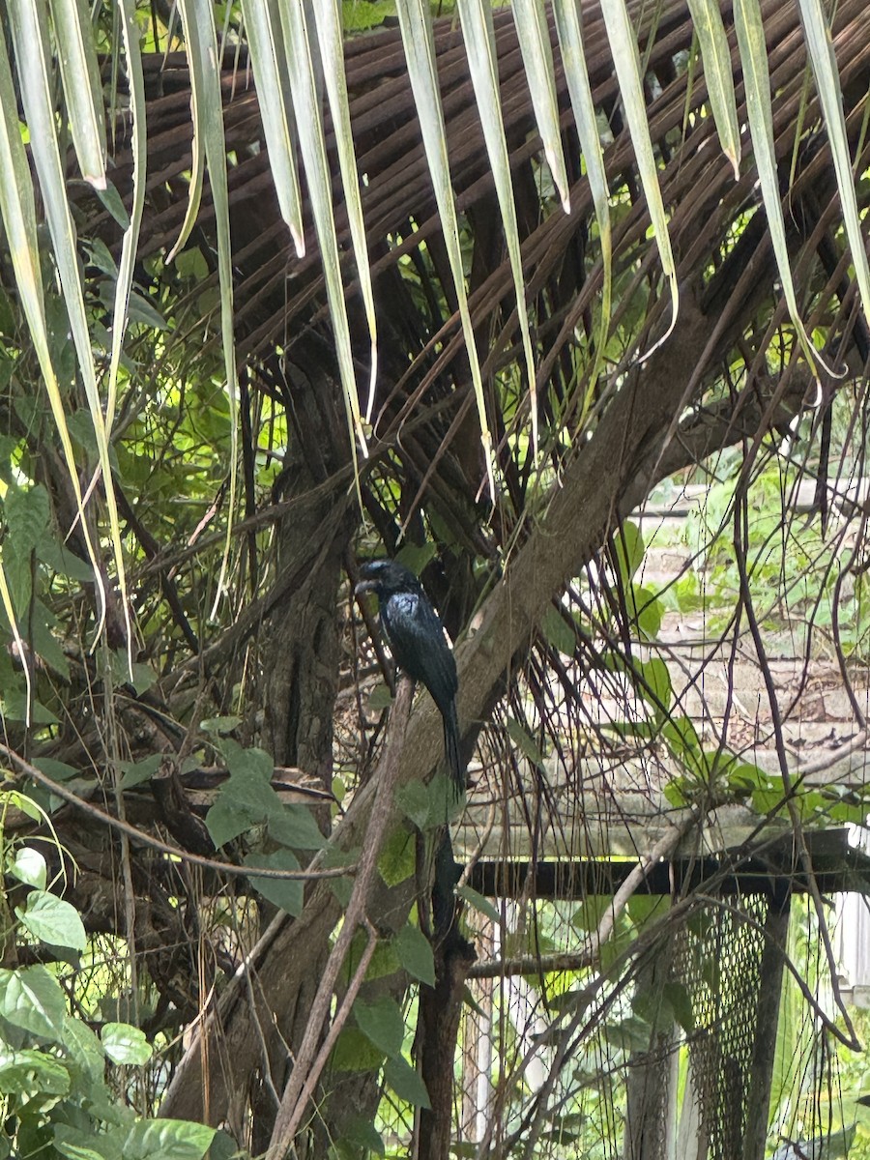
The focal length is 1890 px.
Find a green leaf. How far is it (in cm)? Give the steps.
Position in the image: (52, 920)
Edges: (27, 903), (86, 943)
Span in pixels = sqrt((86 - 27)**2 + (943 - 903)**2) = 71 px
True span ~ 7.4 cm
Distance from the camera = focal length * true span / span in pixels = 1890 * 7.4 / 71 = 197.0 cm
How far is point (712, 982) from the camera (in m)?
3.063
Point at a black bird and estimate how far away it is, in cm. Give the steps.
Position in the image: (417, 644)
Edges: (382, 561), (463, 790)
Span in pixels = sqrt((463 - 382)**2 + (790 - 561)**2) = 243 px
True span ~ 30.1 cm
Distance from the camera = focal length * true span / span in pixels = 1890 * 30.1 / 243 = 234.1 cm
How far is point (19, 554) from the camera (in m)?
2.049
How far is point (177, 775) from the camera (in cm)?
231.1
